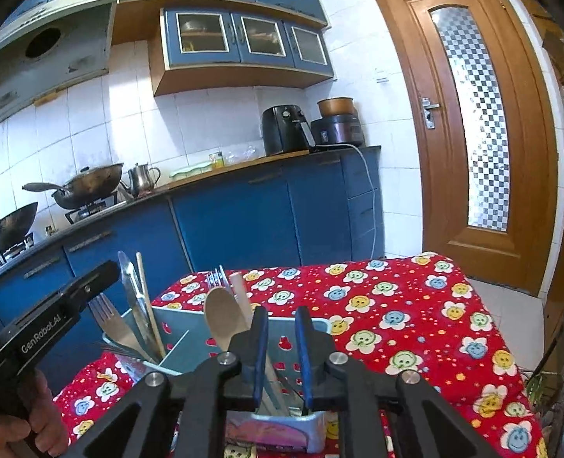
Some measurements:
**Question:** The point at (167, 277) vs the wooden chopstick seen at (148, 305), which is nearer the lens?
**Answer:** The wooden chopstick seen at (148, 305).

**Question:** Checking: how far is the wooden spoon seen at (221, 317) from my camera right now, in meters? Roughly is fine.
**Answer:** Around 0.15 m.

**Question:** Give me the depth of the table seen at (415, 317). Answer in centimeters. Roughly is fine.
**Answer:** Around 25 cm.

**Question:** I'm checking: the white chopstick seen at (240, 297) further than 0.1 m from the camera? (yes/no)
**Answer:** Yes.

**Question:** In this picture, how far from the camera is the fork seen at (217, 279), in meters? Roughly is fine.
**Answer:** Around 0.17 m.

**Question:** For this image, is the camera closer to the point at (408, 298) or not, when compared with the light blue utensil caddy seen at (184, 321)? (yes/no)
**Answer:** No.

